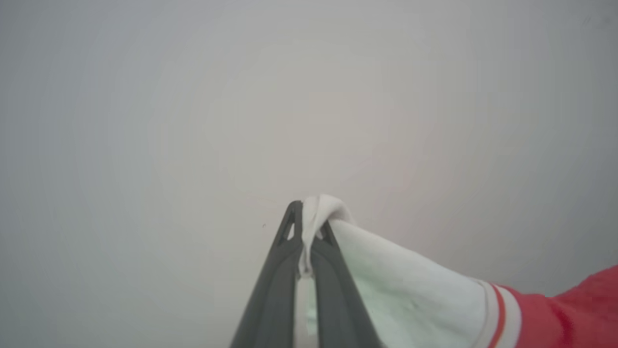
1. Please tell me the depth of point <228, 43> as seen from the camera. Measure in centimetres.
35.5 cm from the camera.
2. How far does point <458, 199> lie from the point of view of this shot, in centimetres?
It's 46.3 cm away.
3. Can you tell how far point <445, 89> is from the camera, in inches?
16.3 in or so.
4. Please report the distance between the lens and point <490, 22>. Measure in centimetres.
41.1 cm or so.
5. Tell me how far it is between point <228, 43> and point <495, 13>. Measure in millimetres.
Just about 474 mm.
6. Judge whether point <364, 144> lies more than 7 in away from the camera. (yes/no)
Yes
